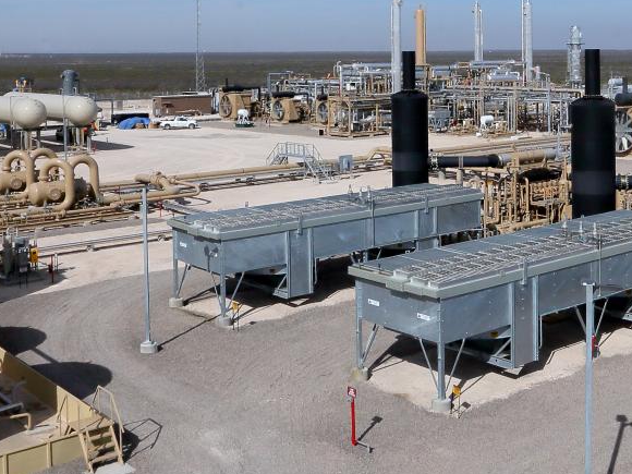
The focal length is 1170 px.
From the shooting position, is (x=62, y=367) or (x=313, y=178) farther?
(x=313, y=178)

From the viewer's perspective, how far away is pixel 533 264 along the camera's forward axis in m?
27.3

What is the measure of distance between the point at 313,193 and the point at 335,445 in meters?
37.1

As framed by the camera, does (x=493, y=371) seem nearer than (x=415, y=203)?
Yes

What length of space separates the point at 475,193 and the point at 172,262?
34.2ft

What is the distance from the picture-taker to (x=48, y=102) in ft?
257

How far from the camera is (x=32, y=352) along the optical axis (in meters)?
31.5

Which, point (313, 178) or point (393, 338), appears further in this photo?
point (313, 178)

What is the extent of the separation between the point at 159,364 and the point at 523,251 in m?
9.65

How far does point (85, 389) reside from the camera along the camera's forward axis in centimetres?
2821

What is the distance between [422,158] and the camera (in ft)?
144

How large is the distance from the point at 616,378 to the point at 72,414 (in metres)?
12.2

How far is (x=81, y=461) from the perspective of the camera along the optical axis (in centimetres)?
2303

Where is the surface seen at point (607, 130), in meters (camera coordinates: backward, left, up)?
(-37.35, -9.49, 3.48)

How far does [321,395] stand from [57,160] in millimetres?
31468

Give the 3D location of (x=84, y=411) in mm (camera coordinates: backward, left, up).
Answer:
(-24411, 4650, -3580)

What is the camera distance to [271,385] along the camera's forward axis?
1089 inches

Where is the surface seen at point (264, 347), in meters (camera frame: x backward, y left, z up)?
(-30.92, 1.30, -2.90)

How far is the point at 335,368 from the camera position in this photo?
93.7 feet

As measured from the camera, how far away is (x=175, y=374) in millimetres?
28960

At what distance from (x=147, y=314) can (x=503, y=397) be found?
994 centimetres

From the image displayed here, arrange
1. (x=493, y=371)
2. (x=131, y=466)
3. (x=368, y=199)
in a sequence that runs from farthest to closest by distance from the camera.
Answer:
1. (x=368, y=199)
2. (x=493, y=371)
3. (x=131, y=466)

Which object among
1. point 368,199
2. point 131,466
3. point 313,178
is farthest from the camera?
point 313,178
